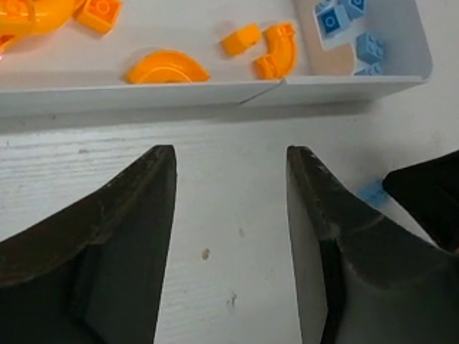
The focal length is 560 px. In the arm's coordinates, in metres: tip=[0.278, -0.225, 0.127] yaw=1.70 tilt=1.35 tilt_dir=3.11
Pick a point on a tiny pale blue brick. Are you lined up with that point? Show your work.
Tiny pale blue brick: at (369, 48)
Spot straight below the gripper: (78, 226)
Offset right in the picture ≈ 0.179 m
Offset up in the picture ≈ 0.137 m
Picture right, in the arm's axes = (cos(yaw), sin(yaw)) = (cos(1.70), sin(1.70)) = (-0.129, 0.992)
Picture up, in the arm's axes = (-sin(yaw), cos(yaw)) = (-0.992, -0.129)
Move = offset right × picture right + offset up × picture up = 0.179 × (-0.129, 0.992) + 0.137 × (-0.992, -0.129) = (-0.159, 0.160) m
Goal = tip + move = (0.278, -0.225) + (-0.159, 0.160) = (0.119, -0.065) m
Length of the move = √((-0.159)² + 0.160²) = 0.226 m
Lined up (within 0.02 m)? 0.226 ≥ 0.02, so no
